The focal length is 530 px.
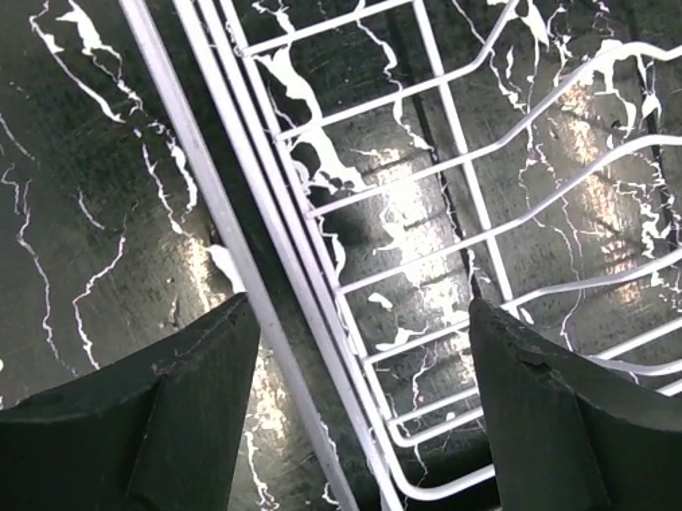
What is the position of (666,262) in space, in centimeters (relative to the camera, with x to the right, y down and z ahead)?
(15.6, 0.4, 24.0)

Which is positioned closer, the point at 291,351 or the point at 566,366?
the point at 566,366

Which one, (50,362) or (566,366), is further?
(50,362)

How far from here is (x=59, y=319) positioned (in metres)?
0.211

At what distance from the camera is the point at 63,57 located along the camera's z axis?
0.190m

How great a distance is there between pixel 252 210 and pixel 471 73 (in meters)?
0.105

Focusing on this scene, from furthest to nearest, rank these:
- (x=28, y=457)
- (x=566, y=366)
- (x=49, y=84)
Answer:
(x=49, y=84) → (x=566, y=366) → (x=28, y=457)

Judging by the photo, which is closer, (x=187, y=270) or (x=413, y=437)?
(x=187, y=270)

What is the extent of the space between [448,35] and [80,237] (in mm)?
163

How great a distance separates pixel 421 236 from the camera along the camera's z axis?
22.2 cm

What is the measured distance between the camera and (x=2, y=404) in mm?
216

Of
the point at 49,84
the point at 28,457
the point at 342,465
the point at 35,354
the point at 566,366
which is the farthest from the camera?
the point at 342,465

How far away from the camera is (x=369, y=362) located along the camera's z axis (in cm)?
23.2

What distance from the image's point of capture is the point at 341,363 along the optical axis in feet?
0.752

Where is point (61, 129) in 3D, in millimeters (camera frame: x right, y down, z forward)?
(-102, -46, 195)

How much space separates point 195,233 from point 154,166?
30mm

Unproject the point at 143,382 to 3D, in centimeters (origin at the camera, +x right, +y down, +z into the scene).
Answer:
(-3.1, 2.0, 8.6)

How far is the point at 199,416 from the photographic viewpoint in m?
0.100

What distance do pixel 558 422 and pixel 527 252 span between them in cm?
15.7

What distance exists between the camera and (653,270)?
23.9cm

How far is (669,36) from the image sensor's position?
0.215 m

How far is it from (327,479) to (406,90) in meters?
0.175

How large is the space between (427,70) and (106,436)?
0.182 m
